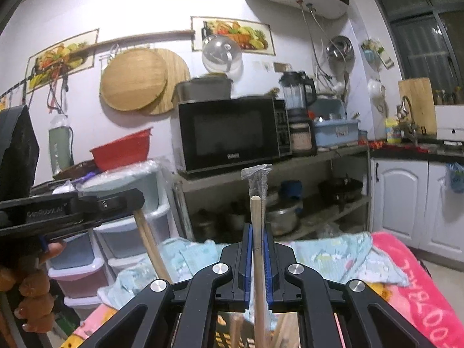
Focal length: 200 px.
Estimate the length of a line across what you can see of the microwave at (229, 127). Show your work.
True size ~ 26.3 cm
Edges: (227, 99), (233, 167)
Size in pixels = sqrt((233 - 227)**2 + (167 - 99)**2) = 68 px
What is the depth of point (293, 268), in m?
0.078
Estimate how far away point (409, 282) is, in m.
0.295
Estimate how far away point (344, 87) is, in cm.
120.3
